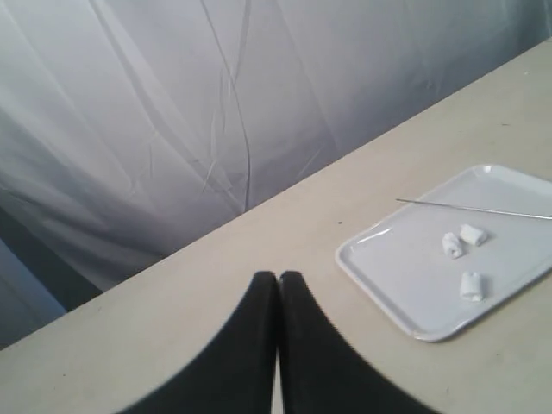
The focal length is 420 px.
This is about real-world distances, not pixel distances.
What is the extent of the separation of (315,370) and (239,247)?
60.8cm

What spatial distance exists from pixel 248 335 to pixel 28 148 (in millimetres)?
821

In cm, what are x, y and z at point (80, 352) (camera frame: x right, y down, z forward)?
(-27.4, 23.2, 60.4)

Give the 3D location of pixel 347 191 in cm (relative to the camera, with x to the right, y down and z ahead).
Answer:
(11.7, 0.7, 68.7)

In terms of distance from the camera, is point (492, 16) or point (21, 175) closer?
point (21, 175)

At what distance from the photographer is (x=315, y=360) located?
0.074 m

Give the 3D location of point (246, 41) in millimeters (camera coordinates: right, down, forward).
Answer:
(-53, -271, 791)

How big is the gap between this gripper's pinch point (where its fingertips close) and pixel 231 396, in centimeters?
5.8

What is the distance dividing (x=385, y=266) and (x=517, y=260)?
0.136 meters

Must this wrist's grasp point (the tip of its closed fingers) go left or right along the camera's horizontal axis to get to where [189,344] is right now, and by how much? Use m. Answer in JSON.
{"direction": "left", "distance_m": 0.107}

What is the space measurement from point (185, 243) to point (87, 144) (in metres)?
0.287

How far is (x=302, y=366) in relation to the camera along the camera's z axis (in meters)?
0.072

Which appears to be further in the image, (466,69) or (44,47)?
(466,69)

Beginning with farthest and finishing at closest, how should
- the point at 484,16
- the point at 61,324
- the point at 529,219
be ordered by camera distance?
the point at 484,16 > the point at 61,324 > the point at 529,219

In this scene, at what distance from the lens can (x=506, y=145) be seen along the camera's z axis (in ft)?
2.043

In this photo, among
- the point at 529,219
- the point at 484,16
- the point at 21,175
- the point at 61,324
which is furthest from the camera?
the point at 484,16

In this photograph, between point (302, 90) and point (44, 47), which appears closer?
point (44, 47)

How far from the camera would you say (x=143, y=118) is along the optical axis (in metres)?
0.792

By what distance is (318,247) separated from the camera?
591 millimetres

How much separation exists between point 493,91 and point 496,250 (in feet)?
1.430

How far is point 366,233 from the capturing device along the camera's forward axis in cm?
56.3

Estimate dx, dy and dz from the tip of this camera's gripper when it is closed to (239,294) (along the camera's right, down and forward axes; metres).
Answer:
(-0.050, 0.112, 0.454)

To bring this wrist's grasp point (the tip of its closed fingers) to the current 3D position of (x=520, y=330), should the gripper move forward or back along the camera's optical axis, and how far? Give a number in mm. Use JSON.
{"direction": "forward", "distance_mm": 256}

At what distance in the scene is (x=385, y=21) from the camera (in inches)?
34.02

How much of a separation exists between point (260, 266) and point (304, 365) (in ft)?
1.783

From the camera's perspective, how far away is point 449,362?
378 mm

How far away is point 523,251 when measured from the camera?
0.444 meters
